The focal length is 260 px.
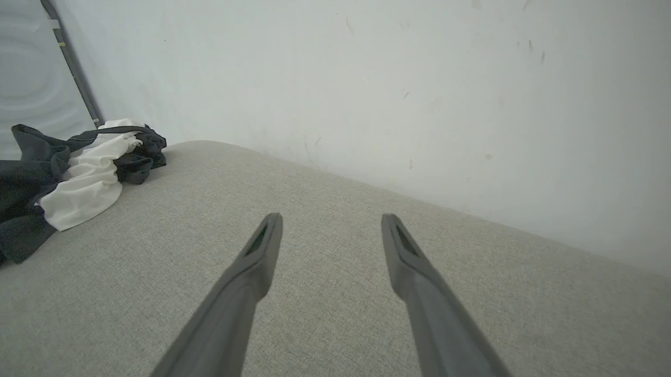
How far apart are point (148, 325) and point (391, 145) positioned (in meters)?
0.438

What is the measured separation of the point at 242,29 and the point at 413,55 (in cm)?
39.1

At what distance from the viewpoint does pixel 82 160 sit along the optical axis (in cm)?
34.3

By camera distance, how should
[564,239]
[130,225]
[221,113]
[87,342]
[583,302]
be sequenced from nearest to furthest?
[87,342] → [583,302] → [130,225] → [564,239] → [221,113]

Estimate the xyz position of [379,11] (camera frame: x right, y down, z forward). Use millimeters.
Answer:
(69, -276, 400)

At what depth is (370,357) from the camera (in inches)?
7.28

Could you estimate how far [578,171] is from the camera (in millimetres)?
356

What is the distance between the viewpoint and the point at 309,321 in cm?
20.6

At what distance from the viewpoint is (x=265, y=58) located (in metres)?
0.567

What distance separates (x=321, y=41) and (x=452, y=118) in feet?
0.898

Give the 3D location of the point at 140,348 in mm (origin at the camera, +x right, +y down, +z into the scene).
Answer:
(-150, 123, 191)

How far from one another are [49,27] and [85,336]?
5.168 ft

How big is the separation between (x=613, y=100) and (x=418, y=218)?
0.905 ft

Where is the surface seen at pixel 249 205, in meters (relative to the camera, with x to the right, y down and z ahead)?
(-0.115, 0.023, 0.345)

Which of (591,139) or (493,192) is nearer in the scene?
(591,139)

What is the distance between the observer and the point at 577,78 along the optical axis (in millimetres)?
312

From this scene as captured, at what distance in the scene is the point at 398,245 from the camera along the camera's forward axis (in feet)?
0.279

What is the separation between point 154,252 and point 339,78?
408 millimetres

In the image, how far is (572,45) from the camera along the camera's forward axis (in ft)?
0.985

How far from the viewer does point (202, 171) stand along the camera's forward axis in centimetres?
44.1

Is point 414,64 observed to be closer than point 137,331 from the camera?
No

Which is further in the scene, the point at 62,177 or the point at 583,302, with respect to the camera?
the point at 62,177

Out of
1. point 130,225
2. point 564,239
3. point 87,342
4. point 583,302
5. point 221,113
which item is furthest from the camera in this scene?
point 221,113
